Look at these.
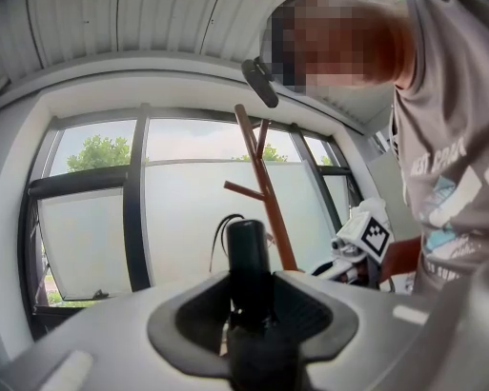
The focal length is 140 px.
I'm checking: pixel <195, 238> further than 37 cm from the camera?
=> Yes.
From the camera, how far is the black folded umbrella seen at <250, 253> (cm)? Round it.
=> 9
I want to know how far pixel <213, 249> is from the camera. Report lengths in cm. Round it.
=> 86
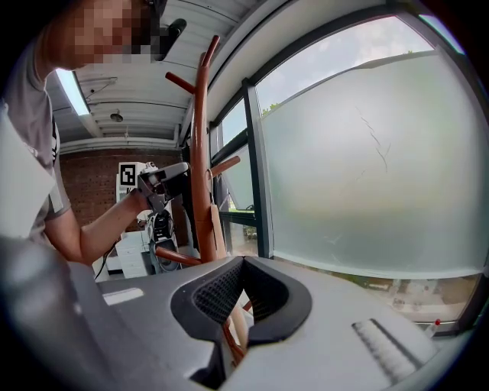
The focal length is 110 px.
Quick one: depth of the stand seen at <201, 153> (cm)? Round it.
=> 21
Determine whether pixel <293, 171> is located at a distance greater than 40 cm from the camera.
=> Yes.
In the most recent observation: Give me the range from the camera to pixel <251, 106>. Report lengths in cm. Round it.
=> 93
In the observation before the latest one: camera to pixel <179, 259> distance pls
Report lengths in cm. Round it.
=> 78
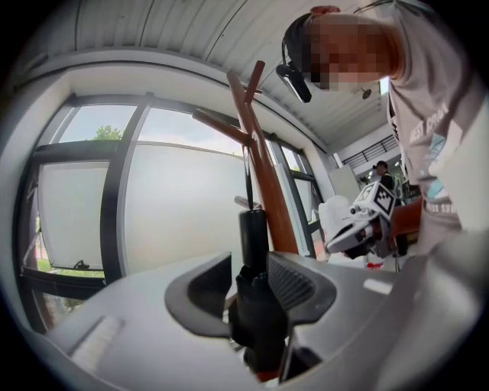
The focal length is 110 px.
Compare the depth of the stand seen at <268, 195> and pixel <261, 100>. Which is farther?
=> pixel <261, 100>
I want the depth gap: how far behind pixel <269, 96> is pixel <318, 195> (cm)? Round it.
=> 75
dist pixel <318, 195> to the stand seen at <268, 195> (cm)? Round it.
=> 222
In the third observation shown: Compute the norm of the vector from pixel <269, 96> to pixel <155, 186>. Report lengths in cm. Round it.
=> 160
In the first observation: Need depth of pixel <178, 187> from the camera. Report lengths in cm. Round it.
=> 93
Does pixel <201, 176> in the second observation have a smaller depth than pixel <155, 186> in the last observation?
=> Yes.
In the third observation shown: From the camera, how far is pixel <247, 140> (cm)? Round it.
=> 16
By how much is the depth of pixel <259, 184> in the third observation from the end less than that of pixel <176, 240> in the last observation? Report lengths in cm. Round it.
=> 28
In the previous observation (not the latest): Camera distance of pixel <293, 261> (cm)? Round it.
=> 82
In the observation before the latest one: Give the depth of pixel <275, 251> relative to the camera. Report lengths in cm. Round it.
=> 97
